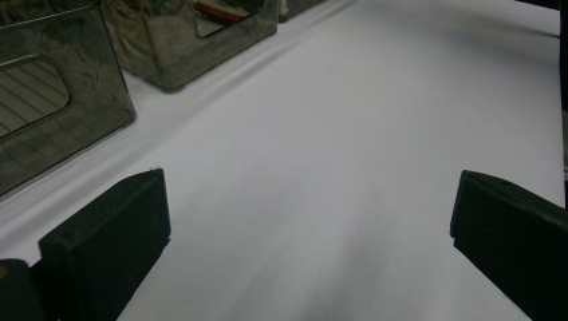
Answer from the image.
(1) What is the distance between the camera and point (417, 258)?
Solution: It's 0.144 m away.
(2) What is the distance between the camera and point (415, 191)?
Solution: It's 0.174 m away.
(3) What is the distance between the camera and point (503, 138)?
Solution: It's 0.215 m away.
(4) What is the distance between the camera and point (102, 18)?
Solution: It's 0.154 m away.
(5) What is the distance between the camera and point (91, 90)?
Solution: It's 0.165 m away.
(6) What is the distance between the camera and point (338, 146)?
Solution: It's 0.196 m away.
